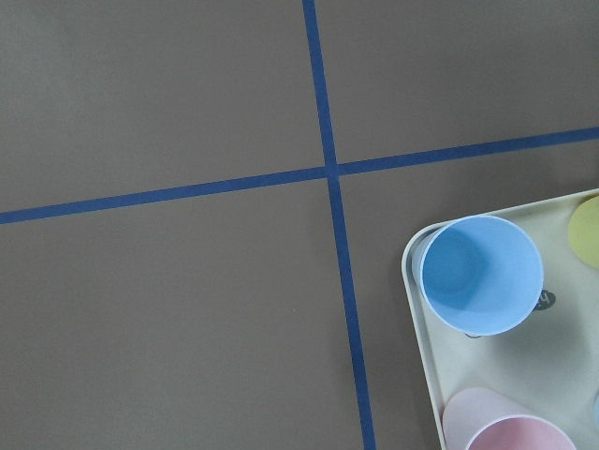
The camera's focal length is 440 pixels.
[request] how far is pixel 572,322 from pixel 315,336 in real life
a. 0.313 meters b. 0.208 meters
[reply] b
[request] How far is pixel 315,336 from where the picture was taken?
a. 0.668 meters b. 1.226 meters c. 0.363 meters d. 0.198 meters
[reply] c
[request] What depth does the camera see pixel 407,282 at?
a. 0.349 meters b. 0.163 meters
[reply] a
